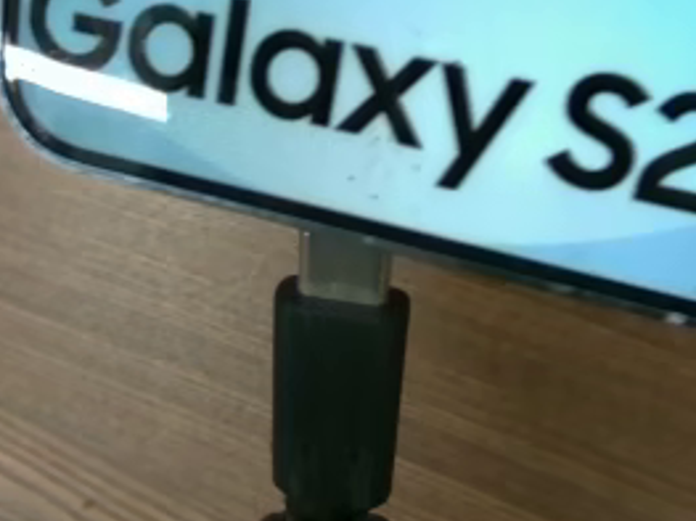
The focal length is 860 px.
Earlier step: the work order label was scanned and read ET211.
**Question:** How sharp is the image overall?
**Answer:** Somewhat soft and blurry

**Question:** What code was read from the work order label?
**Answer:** The work order label read ET211.

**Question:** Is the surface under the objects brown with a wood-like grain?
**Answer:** Yes, the surface is brown with a wood-like grain.

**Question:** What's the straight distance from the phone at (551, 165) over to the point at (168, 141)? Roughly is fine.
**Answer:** Around 32 mm

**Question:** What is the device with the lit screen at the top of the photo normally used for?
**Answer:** It is normally used for making calls, sending messages and running apps.

